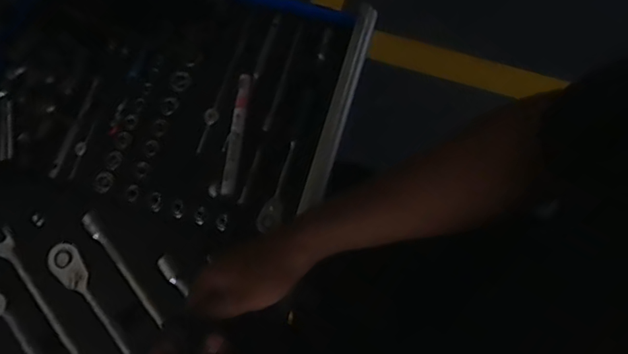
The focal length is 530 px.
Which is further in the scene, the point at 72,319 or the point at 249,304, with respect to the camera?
the point at 72,319

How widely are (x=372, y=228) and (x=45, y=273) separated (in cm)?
34.3

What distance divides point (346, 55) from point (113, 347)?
401mm

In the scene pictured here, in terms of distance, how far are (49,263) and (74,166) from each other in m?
0.107

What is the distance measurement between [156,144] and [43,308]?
20.3cm

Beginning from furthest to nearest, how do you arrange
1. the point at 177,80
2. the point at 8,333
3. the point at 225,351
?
the point at 177,80
the point at 8,333
the point at 225,351

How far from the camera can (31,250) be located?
0.556m

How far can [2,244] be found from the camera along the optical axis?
1.838 ft

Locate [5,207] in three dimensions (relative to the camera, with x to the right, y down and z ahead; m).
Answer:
(-0.331, 0.033, 0.568)

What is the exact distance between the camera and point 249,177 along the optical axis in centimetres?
59.1

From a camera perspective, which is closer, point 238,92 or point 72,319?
point 72,319

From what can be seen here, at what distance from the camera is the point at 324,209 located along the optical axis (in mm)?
496

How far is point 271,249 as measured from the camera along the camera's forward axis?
47.9cm

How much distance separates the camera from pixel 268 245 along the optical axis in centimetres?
48.5

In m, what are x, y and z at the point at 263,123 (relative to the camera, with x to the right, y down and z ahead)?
(-0.058, -0.062, 0.606)

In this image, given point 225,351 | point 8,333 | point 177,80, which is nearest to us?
point 225,351

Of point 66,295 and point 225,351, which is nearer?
point 225,351

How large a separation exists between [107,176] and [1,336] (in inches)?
7.39

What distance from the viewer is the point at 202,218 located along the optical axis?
0.568 metres

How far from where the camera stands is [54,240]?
1.833ft

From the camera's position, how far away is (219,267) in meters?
0.473

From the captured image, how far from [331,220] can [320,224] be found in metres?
0.011

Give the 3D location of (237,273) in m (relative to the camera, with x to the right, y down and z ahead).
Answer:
(-0.068, 0.085, 0.466)
